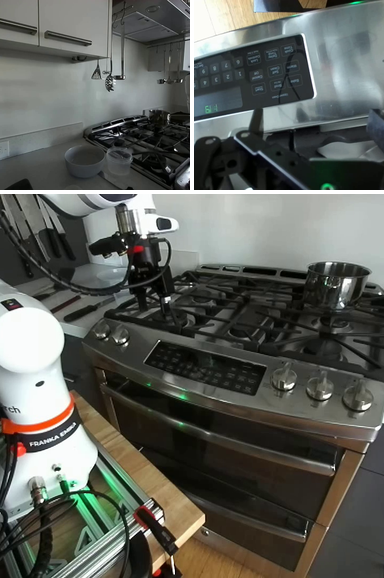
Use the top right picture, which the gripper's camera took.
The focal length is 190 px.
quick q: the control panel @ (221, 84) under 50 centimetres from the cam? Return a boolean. true
